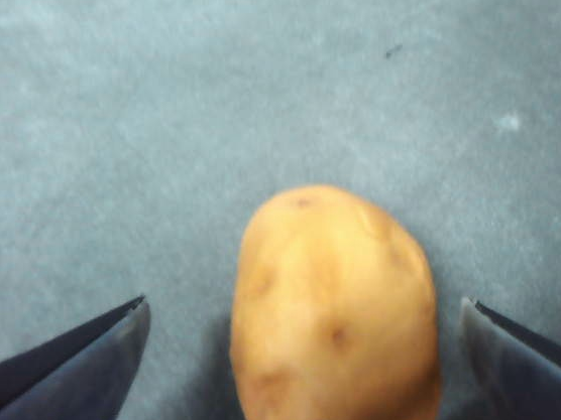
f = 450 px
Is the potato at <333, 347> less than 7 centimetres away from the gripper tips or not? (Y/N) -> Y
